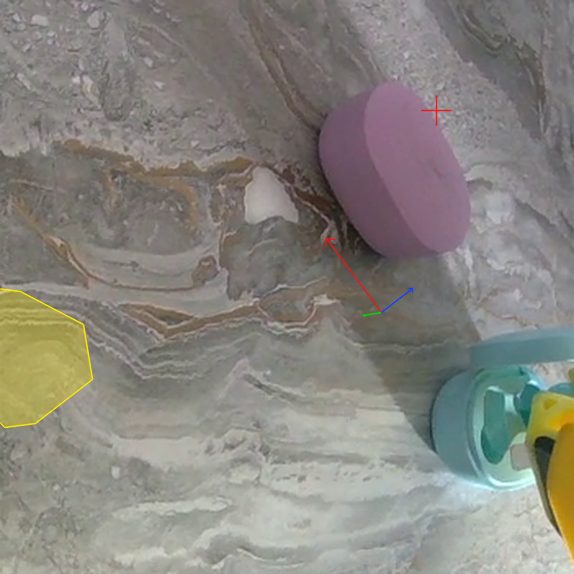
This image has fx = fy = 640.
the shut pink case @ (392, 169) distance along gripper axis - 4.5 in.
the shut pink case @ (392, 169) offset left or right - Right by 2.0 in.
